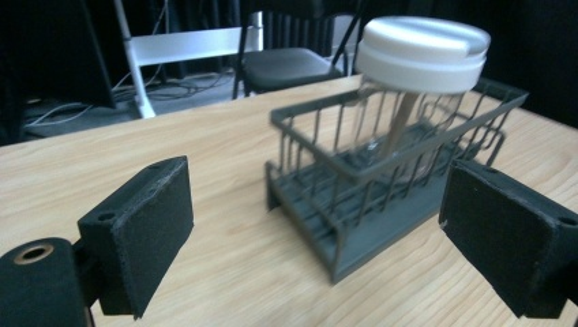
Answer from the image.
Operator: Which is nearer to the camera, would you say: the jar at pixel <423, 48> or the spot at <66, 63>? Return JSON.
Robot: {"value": "jar at pixel <423, 48>"}
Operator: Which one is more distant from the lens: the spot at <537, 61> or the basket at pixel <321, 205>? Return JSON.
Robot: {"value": "spot at <537, 61>"}
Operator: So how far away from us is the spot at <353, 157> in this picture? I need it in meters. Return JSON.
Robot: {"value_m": 0.251}
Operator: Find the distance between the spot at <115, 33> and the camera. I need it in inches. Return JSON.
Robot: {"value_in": 63.2}
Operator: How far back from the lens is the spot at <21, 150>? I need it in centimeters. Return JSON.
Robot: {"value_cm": 34.5}
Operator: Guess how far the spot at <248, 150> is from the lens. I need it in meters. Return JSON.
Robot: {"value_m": 0.361}
